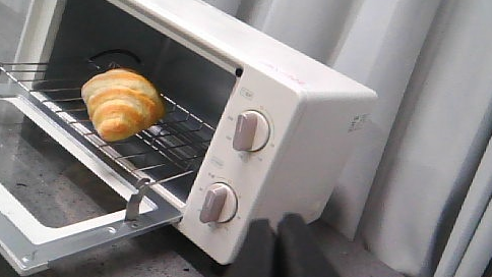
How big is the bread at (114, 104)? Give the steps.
Physical size ≈ 7.0 cm
Edges: (90, 116), (154, 87)
Size in the image = √((154 − 90)² + (116 − 87)²) = 70 px
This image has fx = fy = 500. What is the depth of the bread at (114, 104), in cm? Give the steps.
Depth = focal length × physical size / size in the image = 500 × 7.0 / 70 = 50.0 cm
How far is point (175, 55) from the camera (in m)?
0.717
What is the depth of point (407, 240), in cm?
67.3
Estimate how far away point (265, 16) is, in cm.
75.1
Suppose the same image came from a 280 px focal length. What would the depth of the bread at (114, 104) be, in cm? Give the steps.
Depth = focal length × physical size / size in the image = 280 × 7.0 / 70 = 28.0 cm
